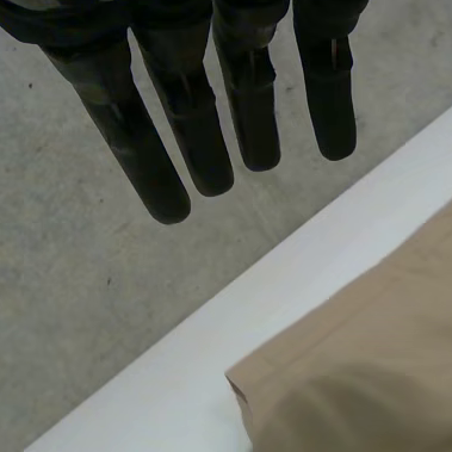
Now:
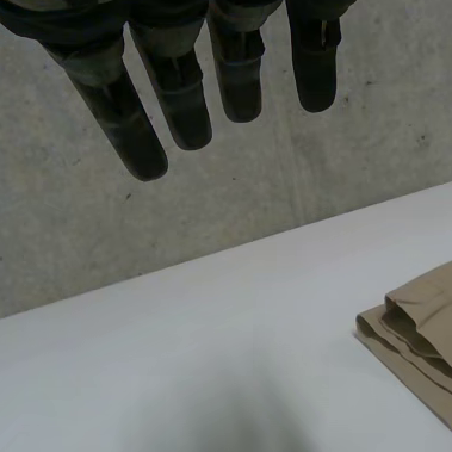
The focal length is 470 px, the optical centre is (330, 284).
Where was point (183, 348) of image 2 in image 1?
[221, 403]
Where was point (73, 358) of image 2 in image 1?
[124, 451]
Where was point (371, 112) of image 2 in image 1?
[301, 115]
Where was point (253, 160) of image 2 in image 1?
[210, 202]
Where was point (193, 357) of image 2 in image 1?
[234, 408]
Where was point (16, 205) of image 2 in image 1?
[9, 330]
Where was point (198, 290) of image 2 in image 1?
[210, 342]
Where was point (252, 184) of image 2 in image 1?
[218, 224]
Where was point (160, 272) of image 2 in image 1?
[166, 338]
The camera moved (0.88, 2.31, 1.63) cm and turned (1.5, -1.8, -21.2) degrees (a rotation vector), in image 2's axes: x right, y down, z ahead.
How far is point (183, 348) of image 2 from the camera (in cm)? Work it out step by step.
Same point in image 1: (221, 403)
Lens distortion: small
Without the rotation = (221, 403) rotated by (-1.5, 1.8, 21.2) degrees = (198, 370)
Parallax in y = 370 - 348 = 22 px
Pixels from centre = 370 - 284 = 86 px
Depth = (focal length × move down - pixels from centre × move ahead) / parallax = (470 × 2.31 - 86 × 1.63) / 22 = (1085.7 - 140.18) / 22 = 945.52 / 22 = 43.0 cm
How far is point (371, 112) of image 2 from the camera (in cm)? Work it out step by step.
Same point in image 1: (301, 115)
Lens distortion: small
Without the rotation = (301, 115) rotated by (-1.5, 1.8, 21.2) degrees = (376, 132)
Parallax in y = 132 - 112 = 20 px
Pixels from centre = 132 - 284 = -152 px
Depth = (focal length × move down - pixels from centre × move ahead) / parallax = (470 × 2.31 - (-152) × 1.63) / 20 = (1085.7 - (-247.76)) / 20 = 1333.46 / 20 = 66.7 cm
